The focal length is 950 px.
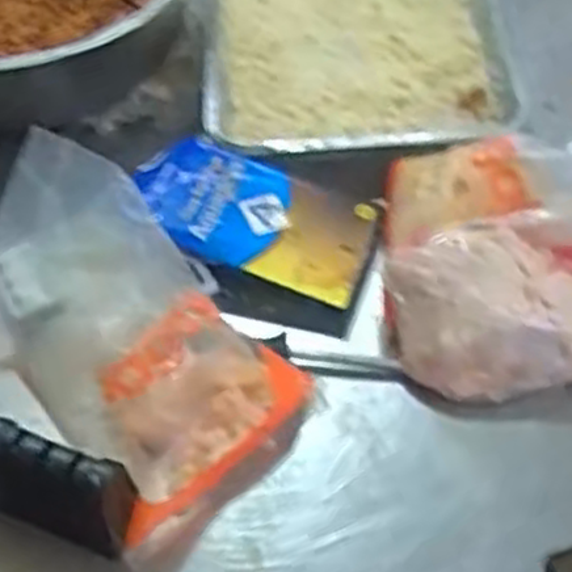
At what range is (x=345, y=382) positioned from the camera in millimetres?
741

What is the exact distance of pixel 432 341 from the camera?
72.6 centimetres

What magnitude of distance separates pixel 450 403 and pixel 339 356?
0.093 metres

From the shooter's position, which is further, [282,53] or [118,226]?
[282,53]

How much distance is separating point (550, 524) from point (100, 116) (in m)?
0.538

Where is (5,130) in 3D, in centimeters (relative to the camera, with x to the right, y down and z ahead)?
(-27.4, -15.2, 91.5)

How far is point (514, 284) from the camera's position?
0.712m

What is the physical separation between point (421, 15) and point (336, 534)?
0.548 m

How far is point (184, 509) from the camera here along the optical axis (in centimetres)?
68.2

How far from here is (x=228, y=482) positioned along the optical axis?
2.292 feet

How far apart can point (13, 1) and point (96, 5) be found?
106mm

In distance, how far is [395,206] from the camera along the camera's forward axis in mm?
809

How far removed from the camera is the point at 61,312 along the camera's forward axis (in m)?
0.705

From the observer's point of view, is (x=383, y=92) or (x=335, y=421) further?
(x=383, y=92)

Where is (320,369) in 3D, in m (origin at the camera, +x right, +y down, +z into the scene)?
(0.027, 0.065, 0.747)

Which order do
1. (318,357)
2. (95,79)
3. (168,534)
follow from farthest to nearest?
(95,79) → (318,357) → (168,534)

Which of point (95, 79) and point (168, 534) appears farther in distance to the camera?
point (95, 79)

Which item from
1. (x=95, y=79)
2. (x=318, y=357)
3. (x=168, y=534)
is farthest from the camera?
(x=95, y=79)

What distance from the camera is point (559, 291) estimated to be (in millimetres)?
715

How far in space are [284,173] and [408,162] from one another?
4.28 inches

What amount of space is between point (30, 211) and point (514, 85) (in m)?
0.448

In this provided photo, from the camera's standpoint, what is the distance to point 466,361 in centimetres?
71.5

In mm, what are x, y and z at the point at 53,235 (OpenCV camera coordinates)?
(-182, -40, 735)
